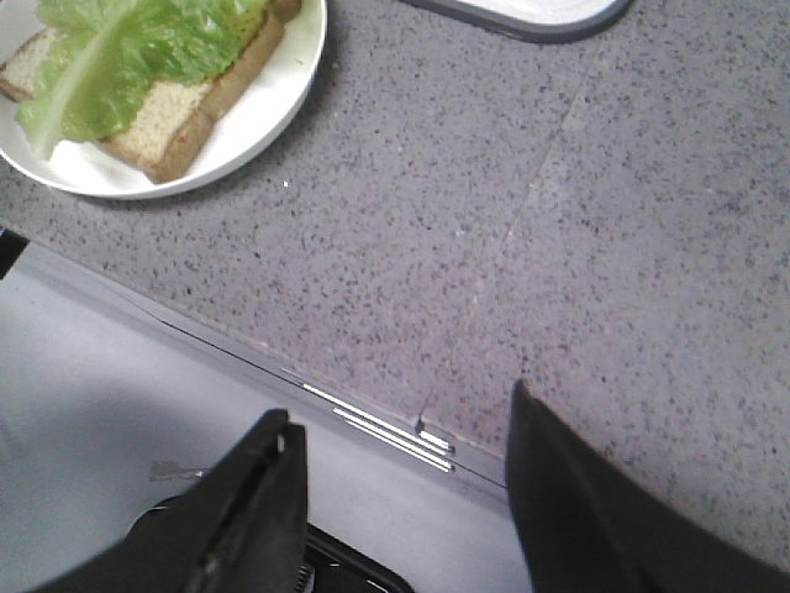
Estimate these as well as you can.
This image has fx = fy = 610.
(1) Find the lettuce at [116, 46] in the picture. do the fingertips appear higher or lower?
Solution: lower
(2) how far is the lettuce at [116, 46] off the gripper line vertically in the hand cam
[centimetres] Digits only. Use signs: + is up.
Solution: +7.3
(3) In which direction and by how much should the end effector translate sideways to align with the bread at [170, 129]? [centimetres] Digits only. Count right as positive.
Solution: -10.8
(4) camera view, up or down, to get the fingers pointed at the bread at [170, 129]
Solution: up
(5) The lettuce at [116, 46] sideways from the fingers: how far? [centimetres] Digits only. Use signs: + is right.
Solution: -13.3
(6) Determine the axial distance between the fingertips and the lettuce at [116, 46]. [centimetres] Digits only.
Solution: 20.9
